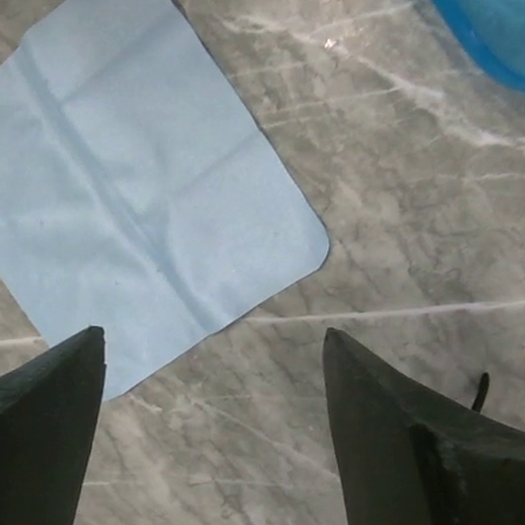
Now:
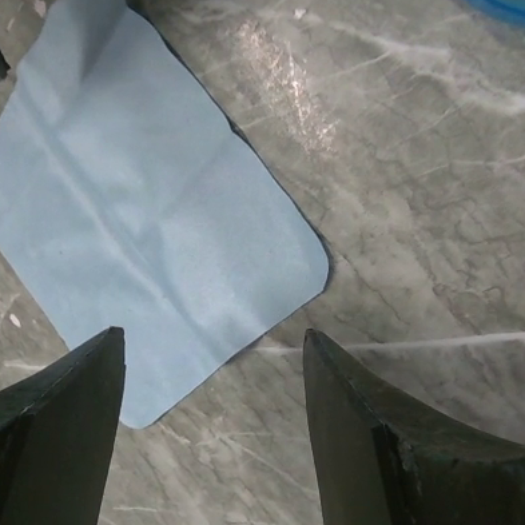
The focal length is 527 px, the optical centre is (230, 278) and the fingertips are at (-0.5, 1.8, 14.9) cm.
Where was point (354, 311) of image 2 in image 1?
[342, 287]
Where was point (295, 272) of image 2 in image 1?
[295, 252]
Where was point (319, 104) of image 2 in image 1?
[337, 118]
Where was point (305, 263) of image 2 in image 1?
[305, 245]
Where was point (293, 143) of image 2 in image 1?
[309, 145]
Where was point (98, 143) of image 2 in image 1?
[109, 121]
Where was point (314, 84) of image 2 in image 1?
[334, 101]
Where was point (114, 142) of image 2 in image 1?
[129, 122]
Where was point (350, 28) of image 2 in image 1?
[371, 63]
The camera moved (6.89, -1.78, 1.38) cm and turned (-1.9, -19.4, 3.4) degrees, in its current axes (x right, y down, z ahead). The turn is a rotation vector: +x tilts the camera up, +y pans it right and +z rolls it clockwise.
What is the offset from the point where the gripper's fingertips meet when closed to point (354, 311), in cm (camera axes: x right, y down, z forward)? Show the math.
In image 1: (342, 287)
Lens distortion: small
Corrected for the turn = (342, 287) rotated by (1.9, 19.4, -3.4) degrees = (551, 256)
Parallax in x = 551 − 354 = 197 px
Pixels from centre = 551 − 230 = 321 px
Depth = (focal length × move right − pixels from centre × move ahead) / parallax = (527 × 6.89 − 321 × 1.38) / 197 = (3631.03 − 442.98) / 197 = 3188.05 / 197 = 16.2 cm
Right of the camera = (x − centre x) × depth / focal length = (354 − 230) × 16.2 / 527 = 3.8 cm
Down from the camera = (y − centre y) × depth / focal length = (311 − 278) × 16.2 / 527 = 1.0 cm
From the fingertips = (right, down, depth) − fingertips = (3.8, 1.0, 16.2) − (-0.5, 1.8, 14.9) = (4.3, -0.8, 1.3) cm
Between the fingers? maybe
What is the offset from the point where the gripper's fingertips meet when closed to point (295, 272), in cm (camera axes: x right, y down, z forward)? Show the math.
In image 1: (295, 252)
Lens distortion: small
Corrected for the turn = (295, 252) rotated by (1.9, 19.4, -3.4) degrees = (490, 221)
Parallax in x = 490 − 295 = 195 px
Pixels from centre = 490 − 230 = 260 px
Depth = (focal length × move right − pixels from centre × move ahead) / parallax = (527 × 6.89 − 260 × 1.38) / 195 = (3631.03 − 358.8) / 195 = 3272.23 / 195 = 16.8 cm
Right of the camera = (x − centre x) × depth / focal length = (295 − 230) × 16.8 / 527 = 2.1 cm
Down from the camera = (y − centre y) × depth / focal length = (272 − 278) × 16.8 / 527 = -0.2 cm
From the fingertips = (right, down, depth) − fingertips = (2.1, -0.2, 16.8) − (-0.5, 1.8, 14.9) = (2.6, -2.0, 1.9) cm
Between the fingers? no
